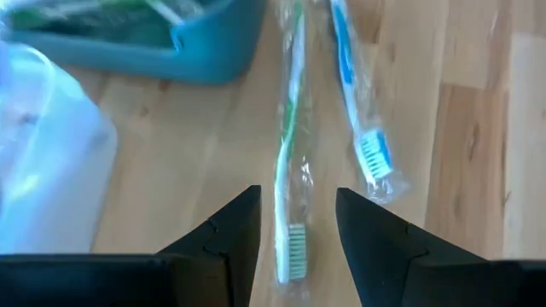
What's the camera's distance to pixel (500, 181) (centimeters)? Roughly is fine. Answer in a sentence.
The camera is separated from pixel (500, 181) by 17 centimeters.

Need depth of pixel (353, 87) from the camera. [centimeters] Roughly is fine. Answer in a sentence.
From where the picture was taken, pixel (353, 87) is about 18 centimeters away.

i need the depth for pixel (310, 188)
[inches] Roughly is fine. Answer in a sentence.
Along the camera's viewing axis, pixel (310, 188) is 7 inches out.

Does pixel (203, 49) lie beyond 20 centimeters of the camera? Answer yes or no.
No.

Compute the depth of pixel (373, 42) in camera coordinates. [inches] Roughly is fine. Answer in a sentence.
Pixel (373, 42) appears at a camera distance of 8 inches.

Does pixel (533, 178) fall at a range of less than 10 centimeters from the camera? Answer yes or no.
No.

